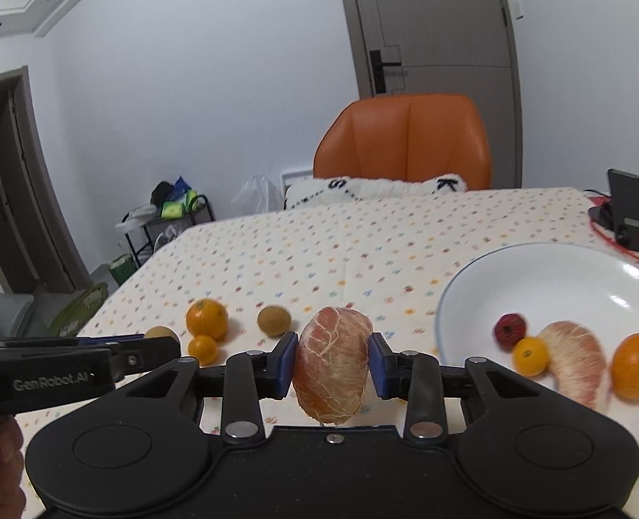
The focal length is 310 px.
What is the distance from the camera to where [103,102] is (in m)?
1.606

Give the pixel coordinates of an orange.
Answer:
(638,364)

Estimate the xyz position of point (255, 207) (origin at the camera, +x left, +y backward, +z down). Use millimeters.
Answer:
(332, -1607, -272)

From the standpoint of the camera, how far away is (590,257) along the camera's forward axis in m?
0.194

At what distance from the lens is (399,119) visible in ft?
2.456

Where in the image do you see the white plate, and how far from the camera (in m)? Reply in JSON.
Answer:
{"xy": [473, 289], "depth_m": 0.209}

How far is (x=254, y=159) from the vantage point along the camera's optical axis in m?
1.721

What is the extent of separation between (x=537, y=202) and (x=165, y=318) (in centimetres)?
50.9

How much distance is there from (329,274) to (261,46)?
5.267 ft

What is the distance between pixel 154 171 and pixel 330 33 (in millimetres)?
1381

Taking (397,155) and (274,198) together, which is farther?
(274,198)

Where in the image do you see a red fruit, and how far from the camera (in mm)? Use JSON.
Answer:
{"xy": [510, 329], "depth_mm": 174}

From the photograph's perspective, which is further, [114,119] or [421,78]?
[114,119]

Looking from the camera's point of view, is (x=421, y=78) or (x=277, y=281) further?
(x=421, y=78)

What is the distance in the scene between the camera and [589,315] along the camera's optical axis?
0.175 metres

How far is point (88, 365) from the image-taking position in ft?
0.306

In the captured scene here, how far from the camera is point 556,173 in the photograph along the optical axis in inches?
43.28

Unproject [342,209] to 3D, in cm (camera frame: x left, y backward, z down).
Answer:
(-3.5, -48.0, -7.7)

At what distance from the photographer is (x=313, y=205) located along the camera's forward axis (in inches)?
30.42

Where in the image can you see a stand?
[626,208]

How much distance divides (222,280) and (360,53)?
58.57 inches
